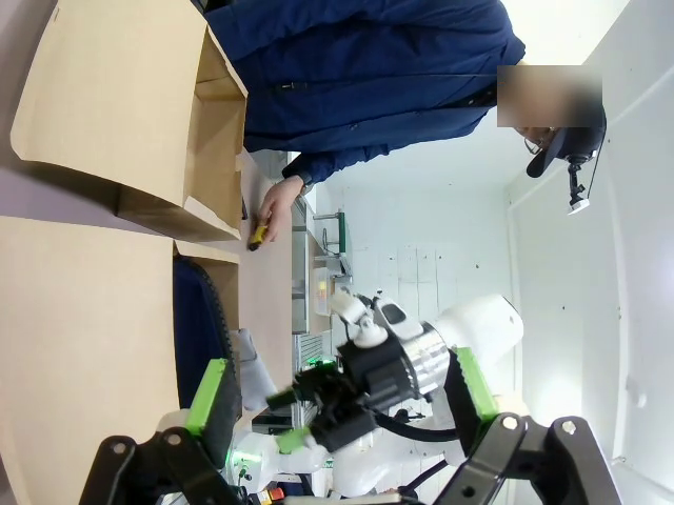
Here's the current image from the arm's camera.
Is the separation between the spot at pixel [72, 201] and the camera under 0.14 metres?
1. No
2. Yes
1.
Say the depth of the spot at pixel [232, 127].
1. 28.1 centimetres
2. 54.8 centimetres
2.
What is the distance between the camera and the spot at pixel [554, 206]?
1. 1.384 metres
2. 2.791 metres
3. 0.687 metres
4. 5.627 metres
2.
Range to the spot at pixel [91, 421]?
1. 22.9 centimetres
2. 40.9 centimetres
1.
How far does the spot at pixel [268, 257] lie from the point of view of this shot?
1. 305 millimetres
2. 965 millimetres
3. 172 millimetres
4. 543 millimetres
2.
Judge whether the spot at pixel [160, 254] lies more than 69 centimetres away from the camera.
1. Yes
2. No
2.
